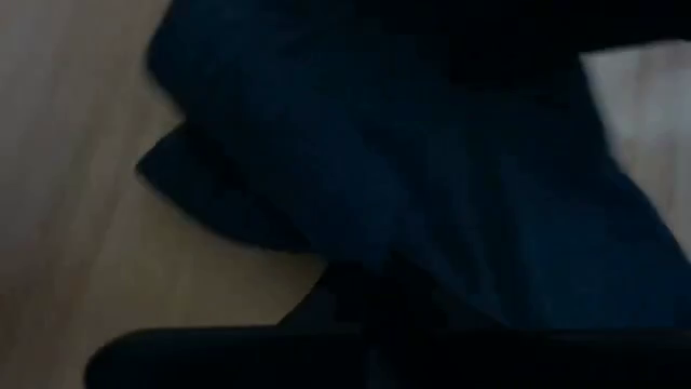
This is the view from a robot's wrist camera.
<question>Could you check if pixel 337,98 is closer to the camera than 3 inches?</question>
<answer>No.</answer>
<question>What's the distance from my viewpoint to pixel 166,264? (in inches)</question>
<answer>Looking through the camera, pixel 166,264 is about 4.1 inches away.</answer>
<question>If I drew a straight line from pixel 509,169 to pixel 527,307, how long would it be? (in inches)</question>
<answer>The real-world distance between pixel 509,169 and pixel 527,307 is approximately 2.4 inches.</answer>
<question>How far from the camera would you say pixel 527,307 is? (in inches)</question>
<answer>From the lens, pixel 527,307 is about 5.9 inches away.</answer>
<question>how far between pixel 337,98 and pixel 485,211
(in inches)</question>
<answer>Measured in 3D, the distance from pixel 337,98 to pixel 485,211 is 3.1 inches.</answer>
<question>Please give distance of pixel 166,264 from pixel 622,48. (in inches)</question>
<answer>The segment joining pixel 166,264 and pixel 622,48 has a length of 6.6 inches.</answer>
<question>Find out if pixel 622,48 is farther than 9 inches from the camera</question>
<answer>No.</answer>
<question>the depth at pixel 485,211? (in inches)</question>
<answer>Measured from the camera, pixel 485,211 is 5.9 inches away.</answer>
